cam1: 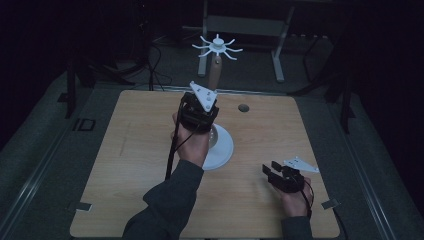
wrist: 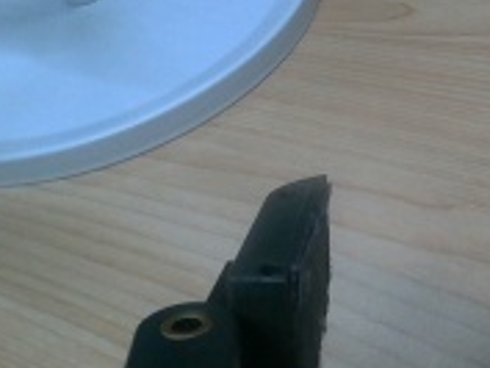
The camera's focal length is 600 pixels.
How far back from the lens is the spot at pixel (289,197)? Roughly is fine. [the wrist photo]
98 millimetres.
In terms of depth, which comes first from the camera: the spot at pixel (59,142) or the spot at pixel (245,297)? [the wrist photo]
The spot at pixel (245,297).
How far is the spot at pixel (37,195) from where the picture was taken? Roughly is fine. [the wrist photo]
228 millimetres.
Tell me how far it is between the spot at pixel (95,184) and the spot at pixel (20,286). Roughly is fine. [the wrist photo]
42 millimetres.
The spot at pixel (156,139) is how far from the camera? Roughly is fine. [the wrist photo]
226 millimetres.
